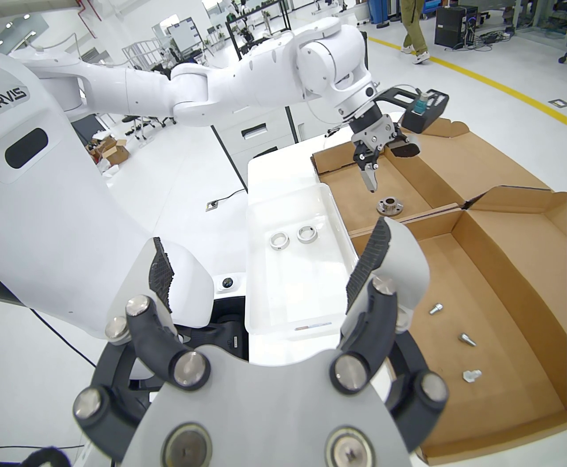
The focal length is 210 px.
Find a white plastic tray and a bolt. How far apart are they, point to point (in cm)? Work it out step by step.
White plastic tray: pixel (296, 286), depth ≈ 44.7 cm
Bolt: pixel (87, 403), depth ≈ 5.4 cm
Gap in the image plane ≈ 12.5 cm
Depth gap = 44.7 - 5.4 = 39.3 cm
Distance = √(gap in the image plane² + depth gap²) = √(12.5² + 39.3²) = 41.2 cm
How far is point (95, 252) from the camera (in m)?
0.33
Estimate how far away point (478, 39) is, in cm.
251.1
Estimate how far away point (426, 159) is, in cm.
47.3
